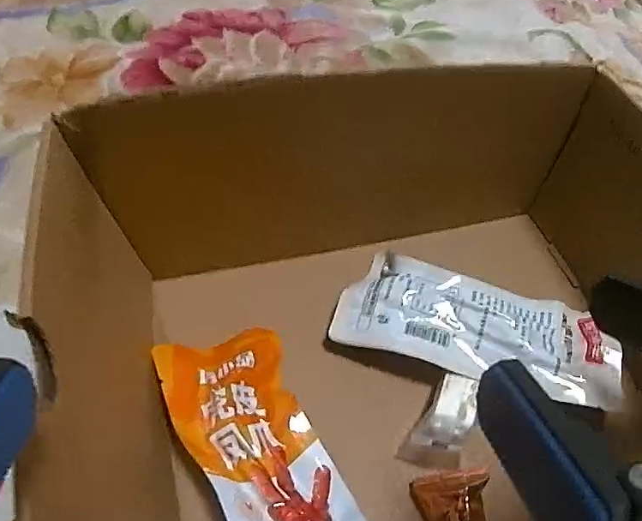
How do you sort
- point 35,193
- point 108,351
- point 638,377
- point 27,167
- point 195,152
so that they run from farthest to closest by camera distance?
point 27,167 > point 638,377 > point 195,152 > point 108,351 > point 35,193

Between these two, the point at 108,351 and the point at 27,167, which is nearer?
the point at 108,351

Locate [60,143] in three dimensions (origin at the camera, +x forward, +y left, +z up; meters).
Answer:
(0.202, 0.111, 0.049)

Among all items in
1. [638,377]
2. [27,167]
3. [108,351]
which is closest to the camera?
[108,351]

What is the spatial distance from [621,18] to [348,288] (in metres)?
0.774

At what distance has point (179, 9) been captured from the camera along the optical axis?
58.5 cm

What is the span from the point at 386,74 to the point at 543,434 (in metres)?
0.195

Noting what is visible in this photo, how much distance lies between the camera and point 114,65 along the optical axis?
49.8 cm

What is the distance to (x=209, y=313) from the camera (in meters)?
0.292

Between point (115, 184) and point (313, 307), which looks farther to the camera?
point (313, 307)

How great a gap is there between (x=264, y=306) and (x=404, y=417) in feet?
0.329

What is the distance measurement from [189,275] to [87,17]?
466 mm

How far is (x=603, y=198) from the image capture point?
29.3 centimetres

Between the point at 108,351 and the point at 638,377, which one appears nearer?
the point at 108,351

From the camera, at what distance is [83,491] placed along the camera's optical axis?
139 mm

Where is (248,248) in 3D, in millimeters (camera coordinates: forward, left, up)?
(302, 42, 7)

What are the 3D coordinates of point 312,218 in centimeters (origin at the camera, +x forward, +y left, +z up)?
(29.8, 0.5, 2.4)

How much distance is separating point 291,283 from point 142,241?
0.295ft

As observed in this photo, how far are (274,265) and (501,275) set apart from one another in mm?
145

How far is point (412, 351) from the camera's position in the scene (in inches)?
10.53

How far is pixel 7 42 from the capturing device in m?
0.523

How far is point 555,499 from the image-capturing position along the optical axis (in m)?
0.080

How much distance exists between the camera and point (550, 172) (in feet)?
1.096
